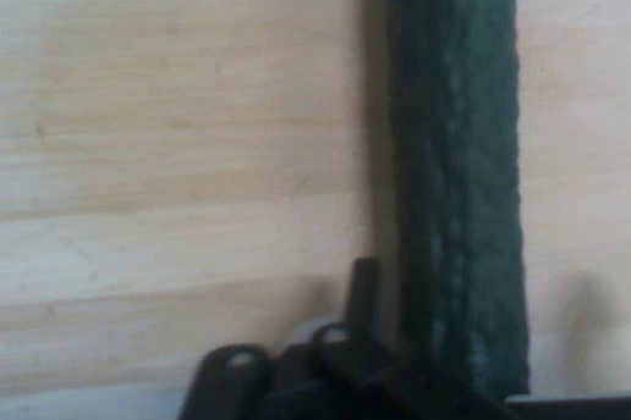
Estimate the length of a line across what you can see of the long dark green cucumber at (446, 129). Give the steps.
Physical size ≈ 3.3 cm
Endpoints: (394, 132), (516, 127)
Size in the image = sqrt((516 - 394)^2 + (132 - 127)^2) = 122 px
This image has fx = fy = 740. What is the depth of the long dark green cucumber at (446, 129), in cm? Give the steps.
Distance from the camera = focal length * physical size / size in the image = 740 * 3.3 / 122 = 20.0 cm
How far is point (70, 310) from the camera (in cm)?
20.2
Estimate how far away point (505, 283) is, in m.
0.181
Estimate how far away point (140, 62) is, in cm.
22.0
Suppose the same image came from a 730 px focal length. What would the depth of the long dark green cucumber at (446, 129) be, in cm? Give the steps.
Distance from the camera = focal length * physical size / size in the image = 730 * 3.3 / 122 = 19.7 cm
